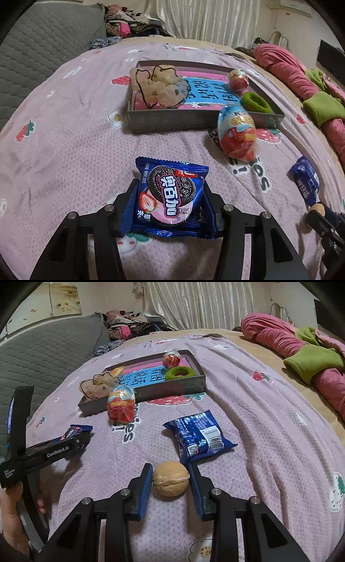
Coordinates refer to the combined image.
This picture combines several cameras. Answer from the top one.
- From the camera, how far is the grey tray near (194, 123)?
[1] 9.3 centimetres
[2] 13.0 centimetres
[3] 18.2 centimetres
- 3
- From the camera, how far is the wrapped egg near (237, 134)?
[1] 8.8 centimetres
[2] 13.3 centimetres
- 2
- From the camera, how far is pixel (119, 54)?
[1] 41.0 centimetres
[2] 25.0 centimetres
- 1
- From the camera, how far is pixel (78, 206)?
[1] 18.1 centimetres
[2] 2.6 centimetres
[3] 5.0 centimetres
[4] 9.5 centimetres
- 4
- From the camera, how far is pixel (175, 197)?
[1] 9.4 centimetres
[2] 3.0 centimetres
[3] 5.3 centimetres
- 1
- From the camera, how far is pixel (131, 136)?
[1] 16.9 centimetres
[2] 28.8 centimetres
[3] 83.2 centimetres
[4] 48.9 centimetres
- 1
